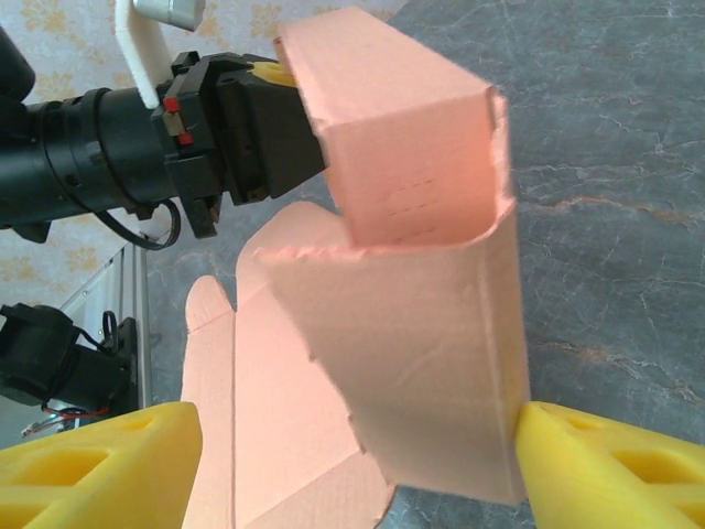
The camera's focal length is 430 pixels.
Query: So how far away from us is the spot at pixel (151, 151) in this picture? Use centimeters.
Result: Around 20.0 centimeters.
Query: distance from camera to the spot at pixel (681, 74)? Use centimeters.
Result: Roughly 30.9 centimeters from the viewpoint.
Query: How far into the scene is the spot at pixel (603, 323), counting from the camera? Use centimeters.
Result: About 25.2 centimeters from the camera.
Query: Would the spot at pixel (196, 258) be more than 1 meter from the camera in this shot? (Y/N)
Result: N
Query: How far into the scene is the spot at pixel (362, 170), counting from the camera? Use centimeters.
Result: The camera is 8.9 centimeters from the spot at pixel (362, 170).
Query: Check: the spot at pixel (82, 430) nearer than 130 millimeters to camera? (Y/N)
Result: Y
